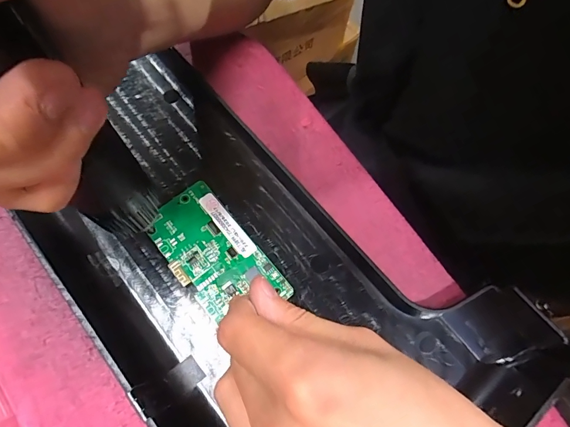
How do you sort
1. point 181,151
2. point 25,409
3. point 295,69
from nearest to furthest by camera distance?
point 25,409, point 181,151, point 295,69

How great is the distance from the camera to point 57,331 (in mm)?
215

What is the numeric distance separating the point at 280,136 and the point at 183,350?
0.15 m

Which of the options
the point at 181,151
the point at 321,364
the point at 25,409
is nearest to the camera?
the point at 321,364

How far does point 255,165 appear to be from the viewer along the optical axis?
0.829ft

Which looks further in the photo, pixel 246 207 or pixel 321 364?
pixel 246 207

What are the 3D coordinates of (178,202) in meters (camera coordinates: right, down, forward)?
(-0.068, -0.007, 0.236)

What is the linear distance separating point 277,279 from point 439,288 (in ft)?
0.34

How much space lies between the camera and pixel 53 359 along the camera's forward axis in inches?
8.25

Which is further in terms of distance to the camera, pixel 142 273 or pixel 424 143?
pixel 424 143

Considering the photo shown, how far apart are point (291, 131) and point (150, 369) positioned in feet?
0.59

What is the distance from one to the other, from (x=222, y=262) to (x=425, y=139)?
24.0 centimetres

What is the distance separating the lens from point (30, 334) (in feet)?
0.70

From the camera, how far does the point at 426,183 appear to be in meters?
0.36

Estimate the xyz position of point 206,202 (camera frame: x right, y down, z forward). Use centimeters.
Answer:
(-5.1, -0.7, 23.7)

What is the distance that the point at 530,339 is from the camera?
0.21 m

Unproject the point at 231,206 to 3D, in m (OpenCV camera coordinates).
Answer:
(-0.036, -0.005, 0.244)

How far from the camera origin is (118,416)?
0.660 feet

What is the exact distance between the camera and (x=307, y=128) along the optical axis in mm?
270

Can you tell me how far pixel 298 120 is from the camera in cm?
27.2

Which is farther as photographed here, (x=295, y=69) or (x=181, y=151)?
(x=295, y=69)

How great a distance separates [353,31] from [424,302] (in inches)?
35.40

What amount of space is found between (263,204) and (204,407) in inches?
4.88
